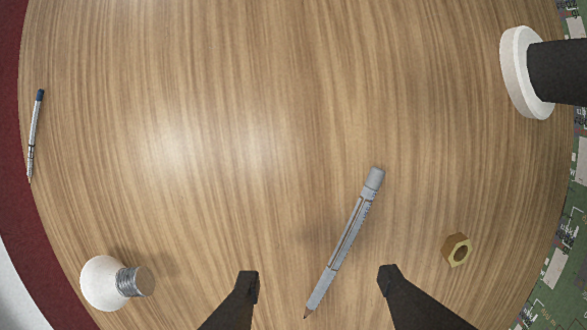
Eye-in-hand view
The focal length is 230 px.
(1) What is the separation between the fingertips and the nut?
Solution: approximately 12.4 centimeters
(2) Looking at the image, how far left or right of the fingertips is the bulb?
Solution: left: 15.8 centimeters
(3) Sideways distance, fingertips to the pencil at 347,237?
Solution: right: 2.2 centimeters
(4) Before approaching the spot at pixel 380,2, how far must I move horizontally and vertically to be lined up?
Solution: right: 4.4 centimeters, then up: 17.0 centimeters
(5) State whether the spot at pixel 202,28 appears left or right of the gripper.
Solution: left
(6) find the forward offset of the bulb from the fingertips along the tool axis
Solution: approximately 0.7 centimeters
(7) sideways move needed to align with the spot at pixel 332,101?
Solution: right: 0.9 centimeters
